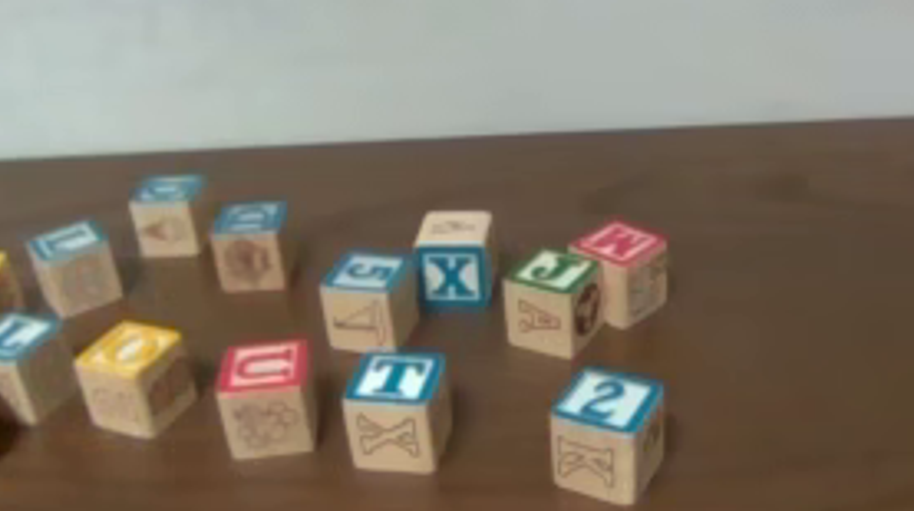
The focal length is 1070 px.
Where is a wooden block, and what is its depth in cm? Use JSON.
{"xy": [612, 407], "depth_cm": 34.6}
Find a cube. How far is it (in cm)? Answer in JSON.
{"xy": [268, 377], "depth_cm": 37.7}
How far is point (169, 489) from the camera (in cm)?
37.7
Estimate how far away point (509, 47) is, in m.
0.600
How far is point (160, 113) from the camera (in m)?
0.632
